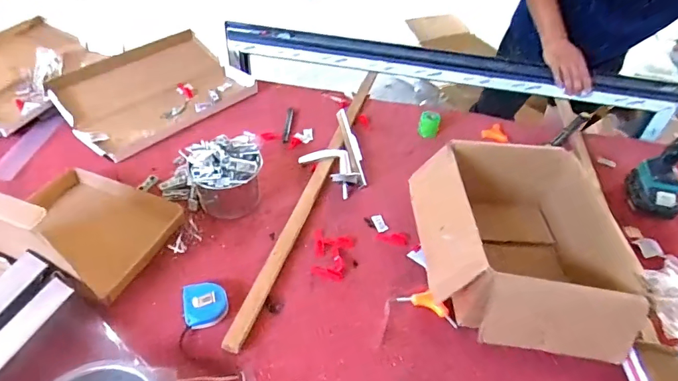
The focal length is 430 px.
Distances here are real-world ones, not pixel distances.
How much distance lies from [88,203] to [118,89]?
0.364 metres

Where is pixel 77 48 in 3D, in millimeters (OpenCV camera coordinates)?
(-773, -418, 1273)

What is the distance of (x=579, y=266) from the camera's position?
30.77 inches

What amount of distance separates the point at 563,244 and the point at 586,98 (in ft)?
1.951

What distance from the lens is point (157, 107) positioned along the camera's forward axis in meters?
1.072

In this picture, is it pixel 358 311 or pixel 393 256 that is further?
pixel 393 256

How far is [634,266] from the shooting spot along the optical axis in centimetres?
63.3

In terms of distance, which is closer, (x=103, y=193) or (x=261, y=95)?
(x=103, y=193)

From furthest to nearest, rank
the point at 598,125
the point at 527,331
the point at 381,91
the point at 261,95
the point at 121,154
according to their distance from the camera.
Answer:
the point at 381,91 → the point at 598,125 → the point at 261,95 → the point at 121,154 → the point at 527,331

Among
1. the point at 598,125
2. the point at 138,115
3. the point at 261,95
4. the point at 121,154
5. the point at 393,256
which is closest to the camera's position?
the point at 393,256

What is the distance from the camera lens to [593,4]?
3.981 ft

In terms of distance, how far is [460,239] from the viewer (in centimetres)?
66.7

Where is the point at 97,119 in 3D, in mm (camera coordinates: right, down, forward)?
(-570, -167, 1019)

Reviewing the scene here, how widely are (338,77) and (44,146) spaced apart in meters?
1.038

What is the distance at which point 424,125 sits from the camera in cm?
107.7

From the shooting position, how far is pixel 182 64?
1.139 metres

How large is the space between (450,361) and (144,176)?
2.253 ft

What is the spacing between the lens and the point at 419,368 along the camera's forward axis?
2.126ft

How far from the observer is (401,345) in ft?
2.212

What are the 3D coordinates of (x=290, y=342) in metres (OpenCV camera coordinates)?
(-0.074, 0.235, 0.665)

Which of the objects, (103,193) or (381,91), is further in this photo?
(381,91)

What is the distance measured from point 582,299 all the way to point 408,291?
26.0 cm

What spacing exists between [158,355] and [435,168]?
0.540 metres
